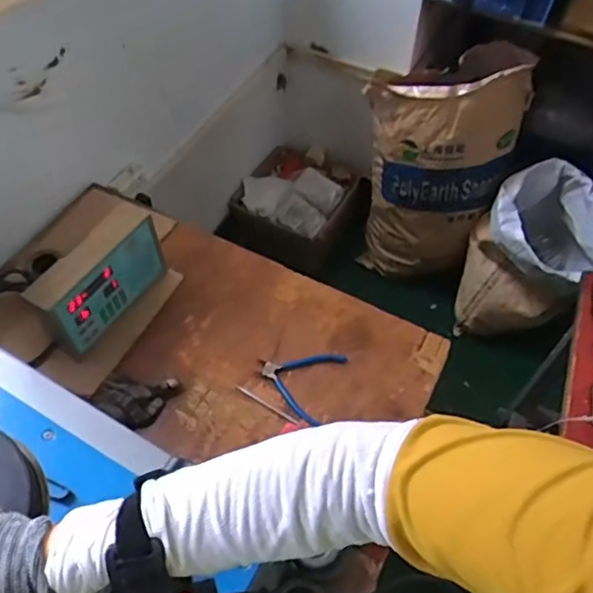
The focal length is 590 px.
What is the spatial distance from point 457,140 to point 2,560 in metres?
1.26

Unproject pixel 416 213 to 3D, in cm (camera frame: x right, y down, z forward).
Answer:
(31.5, -21.8, 155.3)

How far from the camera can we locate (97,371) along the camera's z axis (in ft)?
3.08

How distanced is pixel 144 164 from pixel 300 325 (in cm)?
56.9

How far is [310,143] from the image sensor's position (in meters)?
1.79

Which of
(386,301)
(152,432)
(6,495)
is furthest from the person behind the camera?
(386,301)

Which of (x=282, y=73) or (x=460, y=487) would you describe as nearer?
(x=460, y=487)

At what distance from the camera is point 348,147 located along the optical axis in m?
1.77

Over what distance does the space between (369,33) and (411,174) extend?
368mm

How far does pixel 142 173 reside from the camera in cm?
129.7

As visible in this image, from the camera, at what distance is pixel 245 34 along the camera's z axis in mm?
1659

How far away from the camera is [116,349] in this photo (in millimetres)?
968

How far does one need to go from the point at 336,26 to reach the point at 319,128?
0.29m

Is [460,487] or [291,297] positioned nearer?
[460,487]

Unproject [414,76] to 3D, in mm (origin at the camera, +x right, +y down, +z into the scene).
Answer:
(290, -540, 1447)

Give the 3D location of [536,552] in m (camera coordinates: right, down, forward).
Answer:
(0.104, 0.110, 0.254)

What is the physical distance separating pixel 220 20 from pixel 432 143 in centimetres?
74.4

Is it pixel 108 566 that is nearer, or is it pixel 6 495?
pixel 108 566

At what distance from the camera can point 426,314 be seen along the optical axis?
1827mm

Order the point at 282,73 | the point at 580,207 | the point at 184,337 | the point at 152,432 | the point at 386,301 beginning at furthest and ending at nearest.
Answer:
the point at 386,301 → the point at 282,73 → the point at 580,207 → the point at 184,337 → the point at 152,432

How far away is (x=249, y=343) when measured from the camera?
99.4 cm

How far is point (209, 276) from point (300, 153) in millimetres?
864

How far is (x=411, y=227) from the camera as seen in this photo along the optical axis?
1.60 metres
